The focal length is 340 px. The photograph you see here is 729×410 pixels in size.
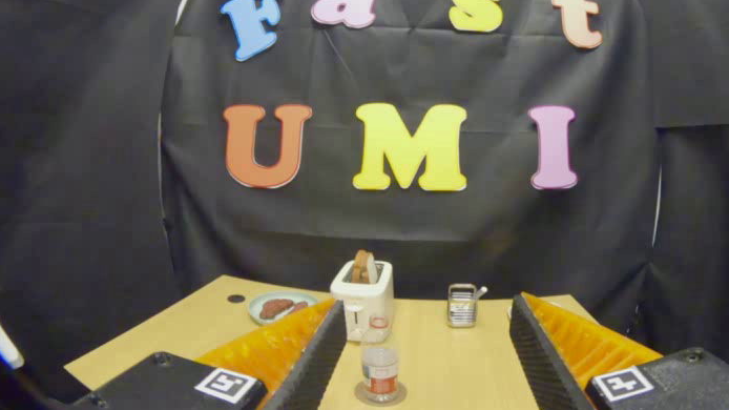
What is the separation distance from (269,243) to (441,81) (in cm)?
82.0

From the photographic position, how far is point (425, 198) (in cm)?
103.2

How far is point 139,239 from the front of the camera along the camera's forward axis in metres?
1.007

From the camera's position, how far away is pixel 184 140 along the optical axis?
3.616 feet

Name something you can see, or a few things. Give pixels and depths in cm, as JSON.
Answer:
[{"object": "round brown coaster", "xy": [401, 393], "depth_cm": 53.6}, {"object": "plate", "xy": [277, 307], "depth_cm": 86.5}, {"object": "small metal container", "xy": [461, 305], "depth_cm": 78.6}, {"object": "white toaster", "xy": [362, 290], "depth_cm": 70.5}]

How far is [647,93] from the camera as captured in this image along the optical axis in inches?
33.72

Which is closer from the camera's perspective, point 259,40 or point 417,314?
point 417,314

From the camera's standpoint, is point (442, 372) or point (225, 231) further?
point (225, 231)

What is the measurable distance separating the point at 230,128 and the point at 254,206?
31.4 centimetres

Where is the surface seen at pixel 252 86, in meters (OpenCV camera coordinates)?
(-0.403, -0.449, 1.085)

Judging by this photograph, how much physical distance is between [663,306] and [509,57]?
1180 millimetres

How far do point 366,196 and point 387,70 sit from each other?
46.1 cm

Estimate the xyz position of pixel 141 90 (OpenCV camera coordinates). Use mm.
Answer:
(-813, -413, 965)

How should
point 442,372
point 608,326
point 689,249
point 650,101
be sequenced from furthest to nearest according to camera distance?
point 608,326, point 650,101, point 689,249, point 442,372

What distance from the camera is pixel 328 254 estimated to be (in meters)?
1.088

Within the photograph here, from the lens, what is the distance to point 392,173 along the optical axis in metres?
1.047

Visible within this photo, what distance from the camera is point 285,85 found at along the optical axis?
1.068 meters

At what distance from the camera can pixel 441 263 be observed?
41.11 inches
